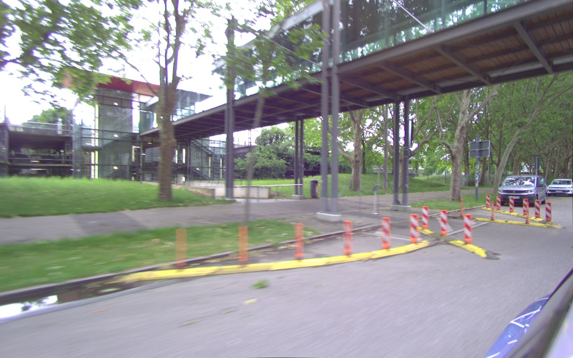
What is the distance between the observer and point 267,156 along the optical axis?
37.4 m

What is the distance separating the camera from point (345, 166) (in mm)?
48040

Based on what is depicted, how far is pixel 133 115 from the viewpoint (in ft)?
98.6

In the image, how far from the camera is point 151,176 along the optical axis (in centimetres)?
6000

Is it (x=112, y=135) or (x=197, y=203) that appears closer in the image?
(x=197, y=203)

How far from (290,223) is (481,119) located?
42397 mm

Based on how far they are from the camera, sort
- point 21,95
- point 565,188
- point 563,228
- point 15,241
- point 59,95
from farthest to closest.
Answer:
1. point 565,188
2. point 21,95
3. point 59,95
4. point 563,228
5. point 15,241

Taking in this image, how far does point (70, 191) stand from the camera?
536 inches

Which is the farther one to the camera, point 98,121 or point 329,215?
point 98,121

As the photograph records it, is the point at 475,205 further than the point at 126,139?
No

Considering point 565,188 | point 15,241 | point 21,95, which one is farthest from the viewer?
point 565,188

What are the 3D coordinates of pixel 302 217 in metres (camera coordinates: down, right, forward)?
(1.46, 0.72, 10.67)

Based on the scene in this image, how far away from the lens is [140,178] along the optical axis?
1125 inches

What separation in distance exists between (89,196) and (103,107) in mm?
19121

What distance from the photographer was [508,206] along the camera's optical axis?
1625 cm

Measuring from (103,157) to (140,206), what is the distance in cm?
2027

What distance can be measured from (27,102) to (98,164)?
11789 mm

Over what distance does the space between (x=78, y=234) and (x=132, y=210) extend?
3.73 m

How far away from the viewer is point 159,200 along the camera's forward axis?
1277 cm

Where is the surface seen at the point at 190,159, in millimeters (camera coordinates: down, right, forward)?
(-1637, -9963, 31943)

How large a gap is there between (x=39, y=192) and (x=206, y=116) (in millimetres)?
9030

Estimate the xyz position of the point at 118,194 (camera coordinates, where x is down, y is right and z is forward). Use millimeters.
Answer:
(834, -7479, 13499)

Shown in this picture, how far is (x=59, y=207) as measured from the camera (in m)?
10.5
